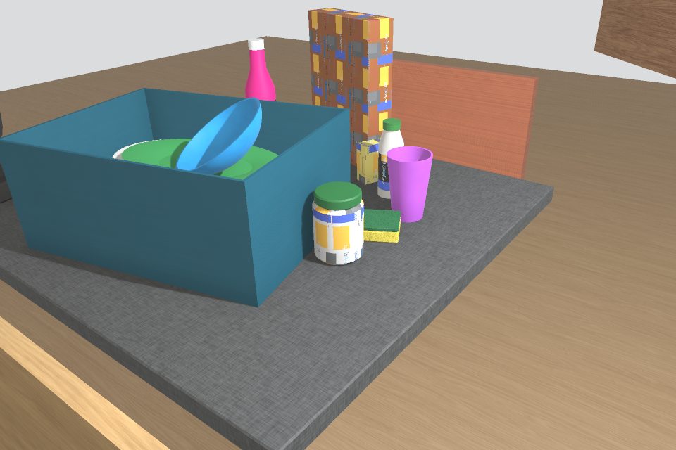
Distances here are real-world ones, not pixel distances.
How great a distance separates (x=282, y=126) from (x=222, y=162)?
8.68 inches

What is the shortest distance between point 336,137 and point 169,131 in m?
0.361

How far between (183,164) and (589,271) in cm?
174.8

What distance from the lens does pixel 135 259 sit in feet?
2.463

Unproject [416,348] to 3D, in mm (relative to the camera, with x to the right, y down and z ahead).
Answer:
(241, 380, 1718)

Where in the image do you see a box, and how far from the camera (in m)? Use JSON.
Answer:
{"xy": [353, 68], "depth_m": 1.018}

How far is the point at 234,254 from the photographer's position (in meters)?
0.671

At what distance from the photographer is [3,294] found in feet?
6.649

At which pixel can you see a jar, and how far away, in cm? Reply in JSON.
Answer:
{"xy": [338, 223], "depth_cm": 74.1}

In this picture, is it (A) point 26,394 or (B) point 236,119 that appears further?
(B) point 236,119

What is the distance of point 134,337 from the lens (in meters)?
0.648

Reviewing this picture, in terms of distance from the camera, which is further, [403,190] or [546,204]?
[546,204]

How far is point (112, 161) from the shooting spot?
0.686 metres

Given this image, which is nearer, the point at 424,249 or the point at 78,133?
the point at 424,249

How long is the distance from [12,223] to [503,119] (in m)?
2.093

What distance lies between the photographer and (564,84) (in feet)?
14.850

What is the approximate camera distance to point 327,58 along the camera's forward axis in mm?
1078

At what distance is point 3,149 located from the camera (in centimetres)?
76.1

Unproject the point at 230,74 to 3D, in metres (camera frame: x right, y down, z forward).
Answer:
(-0.973, -1.362, 5.069)
